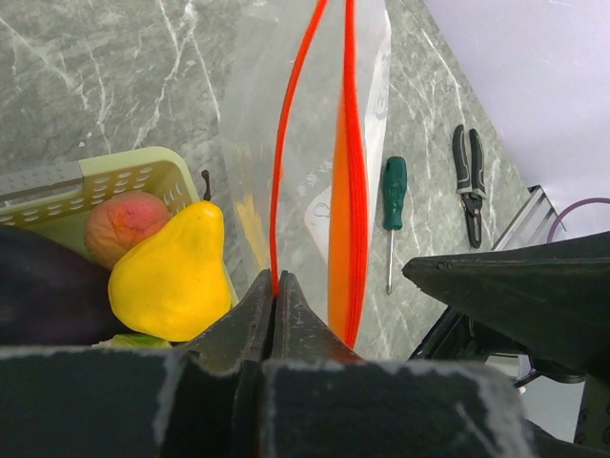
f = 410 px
fingertips to the food @ 168,288 under 8.7 cm? Return a boolean.
false
Should the hand be moved left or right to match up with the dark purple eggplant?
left
Would moving the gripper 2 cm in its pointing direction leave it still before the dark purple eggplant? Return a boolean.
true
